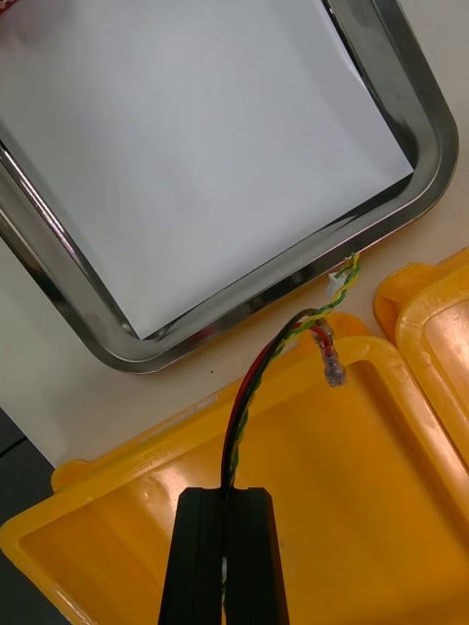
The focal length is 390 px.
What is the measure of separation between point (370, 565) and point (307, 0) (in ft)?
1.392

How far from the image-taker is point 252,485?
0.318m

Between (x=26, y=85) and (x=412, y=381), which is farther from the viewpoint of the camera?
(x=26, y=85)

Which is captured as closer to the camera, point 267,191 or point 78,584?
point 267,191

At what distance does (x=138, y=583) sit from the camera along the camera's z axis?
343 millimetres

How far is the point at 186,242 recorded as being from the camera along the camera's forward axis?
0.861 ft

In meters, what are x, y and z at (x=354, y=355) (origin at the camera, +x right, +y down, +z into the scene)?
(0.069, 0.024, 0.209)

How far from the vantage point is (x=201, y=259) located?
0.265 metres

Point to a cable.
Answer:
(256, 377)

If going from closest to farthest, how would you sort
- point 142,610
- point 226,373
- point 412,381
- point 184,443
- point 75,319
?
point 412,381 → point 184,443 → point 75,319 → point 226,373 → point 142,610

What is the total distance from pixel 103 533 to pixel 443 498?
28.8 centimetres

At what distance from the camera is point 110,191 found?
0.845 ft

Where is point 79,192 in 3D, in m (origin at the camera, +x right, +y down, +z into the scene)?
(-0.099, -0.081, 0.259)

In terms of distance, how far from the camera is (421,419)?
0.716 feet

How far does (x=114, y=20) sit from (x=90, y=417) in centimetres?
27.9

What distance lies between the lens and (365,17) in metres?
0.200

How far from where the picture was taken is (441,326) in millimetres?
268

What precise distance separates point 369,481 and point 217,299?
19.5 centimetres
